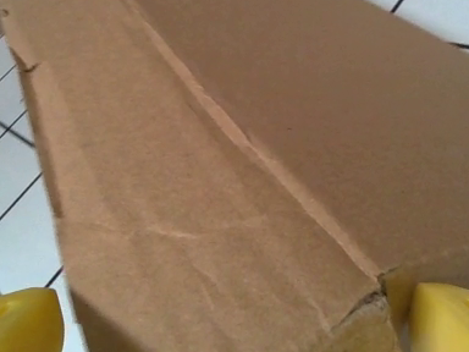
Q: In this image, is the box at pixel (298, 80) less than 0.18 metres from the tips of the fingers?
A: Yes
